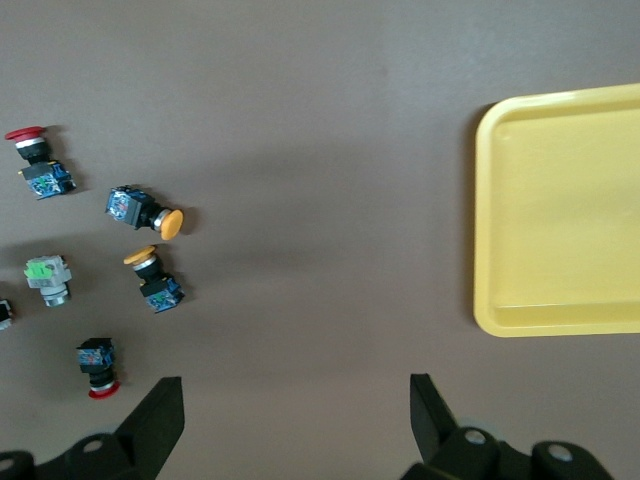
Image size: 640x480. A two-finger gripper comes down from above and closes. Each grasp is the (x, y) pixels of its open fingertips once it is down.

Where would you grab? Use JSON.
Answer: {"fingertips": [[138, 283], [178, 269]]}

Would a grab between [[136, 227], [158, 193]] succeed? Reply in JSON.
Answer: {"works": true}

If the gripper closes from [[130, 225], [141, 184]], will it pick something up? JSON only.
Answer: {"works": true}

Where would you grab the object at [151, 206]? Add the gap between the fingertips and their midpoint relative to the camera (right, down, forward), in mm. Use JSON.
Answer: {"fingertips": [[143, 233], [155, 189]], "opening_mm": 60, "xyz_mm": [-207, -36, 462]}

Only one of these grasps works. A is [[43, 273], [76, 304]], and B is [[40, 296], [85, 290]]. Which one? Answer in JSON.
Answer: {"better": "B", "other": "finger_hits_object"}

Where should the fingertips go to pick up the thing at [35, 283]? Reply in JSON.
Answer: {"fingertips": [[24, 259], [77, 261]]}

